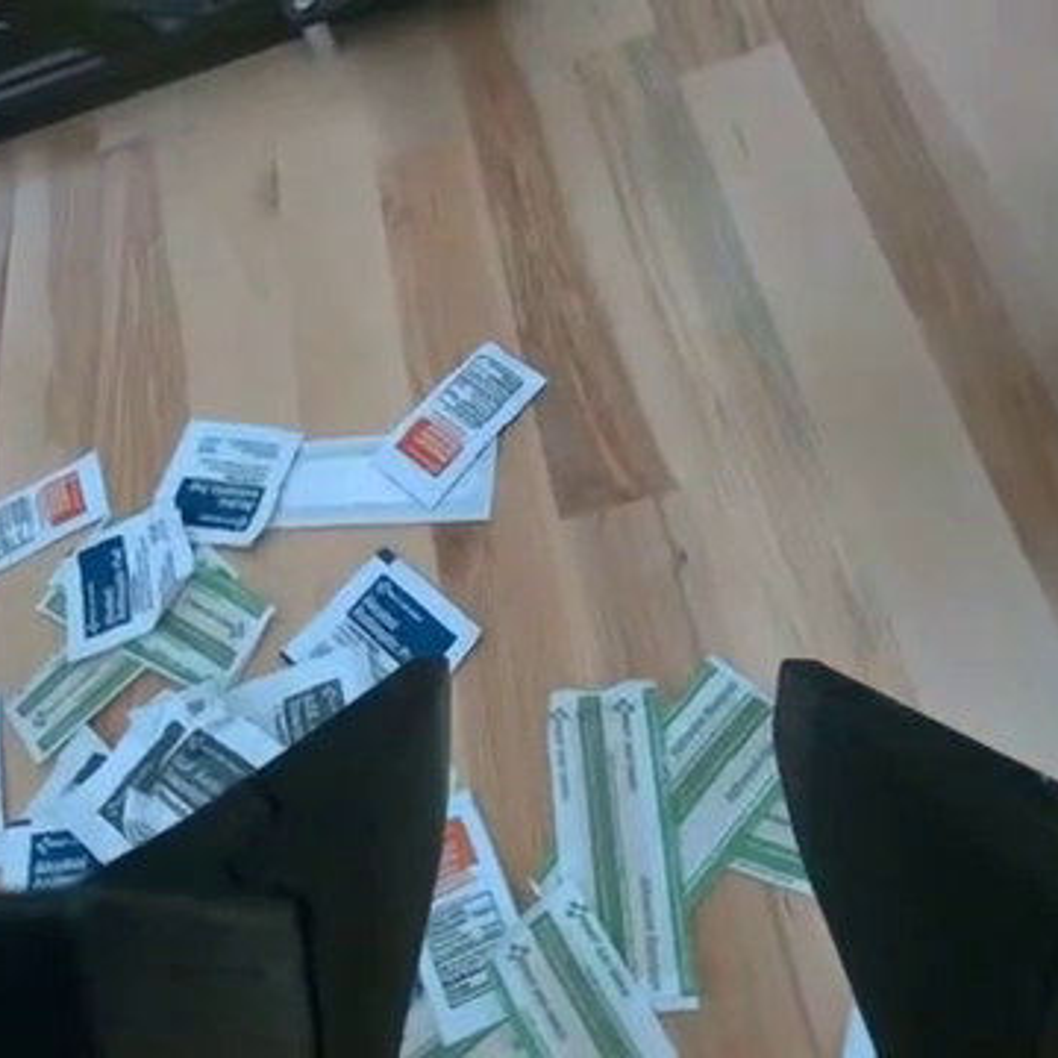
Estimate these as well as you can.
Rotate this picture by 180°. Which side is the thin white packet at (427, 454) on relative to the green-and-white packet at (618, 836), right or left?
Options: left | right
right
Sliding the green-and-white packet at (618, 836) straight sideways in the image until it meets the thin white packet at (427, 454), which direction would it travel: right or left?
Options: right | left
left
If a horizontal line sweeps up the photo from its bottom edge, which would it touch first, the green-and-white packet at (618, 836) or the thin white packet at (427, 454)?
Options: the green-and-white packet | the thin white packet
the green-and-white packet
